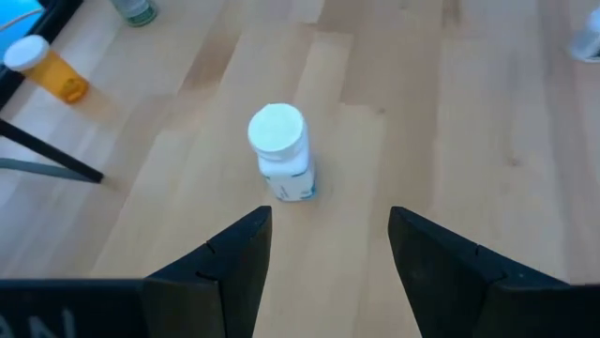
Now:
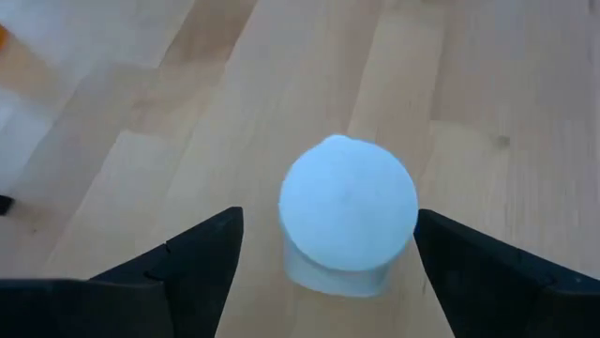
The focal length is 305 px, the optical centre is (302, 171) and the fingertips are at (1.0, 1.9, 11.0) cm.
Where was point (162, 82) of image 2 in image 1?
[180, 102]
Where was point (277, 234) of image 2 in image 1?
[261, 190]
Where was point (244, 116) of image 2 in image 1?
[229, 117]
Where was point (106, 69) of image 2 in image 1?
[146, 99]
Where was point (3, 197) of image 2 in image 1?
[98, 173]
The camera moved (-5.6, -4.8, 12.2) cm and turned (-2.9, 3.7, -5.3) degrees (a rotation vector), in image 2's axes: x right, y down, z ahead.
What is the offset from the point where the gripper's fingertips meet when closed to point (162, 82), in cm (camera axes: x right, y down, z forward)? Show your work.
Match in image 1: (180, 102)
Lens distortion: small
Without the rotation = (180, 102) rotated by (2.9, -3.7, 5.3) degrees = (163, 71)
Shift in y = 71 - 82 = -11 px
Pixels from centre = 71 - 171 = -100 px
Depth = (focal length * move down - pixels from centre * move ahead) / shift = (305 * (-4.8) - (-100) * 12.2) / (-11) = (-1464 - (-1220)) / (-11) = -244 / (-11) = 22.2 cm
Right of the camera = (x - centre x) * depth / focal length = (162 - 302) * 22.2 / 305 = -10.2 cm
Down from the camera = (y - centre y) * depth / focal length = (82 - 171) * 22.2 / 305 = -6.5 cm
Offset = (right, down, depth) - fingertips = (-10.2, -6.5, 22.2) - (1.0, 1.9, 11.0) = (-11.2, -8.4, 11.2) cm
Between the fingers? no
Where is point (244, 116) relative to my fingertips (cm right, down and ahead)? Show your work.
Match in image 1: (229, 117)
Lens distortion: small
Without the rotation = (229, 117) rotated by (2.9, -3.7, 5.3) degrees = (213, 92)
Shift in x = 213 - 244 = -31 px
Pixels from centre = 213 - 302 = -89 px
Depth = (focal length * move right - pixels from centre * move ahead) / shift = (305 * (-5.6) - (-89) * 12.2) / (-31) = (-1708 - (-1085.8)) / (-31) = -622.2 / (-31) = 20.1 cm
Right of the camera = (x - centre x) * depth / focal length = (244 - 302) * 20.1 / 305 = -3.8 cm
Down from the camera = (y - centre y) * depth / focal length = (116 - 171) * 20.1 / 305 = -3.6 cm
Offset = (right, down, depth) - fingertips = (-3.8, -3.6, 20.1) - (1.0, 1.9, 11.0) = (-4.8, -5.5, 9.1) cm
Between the fingers? no
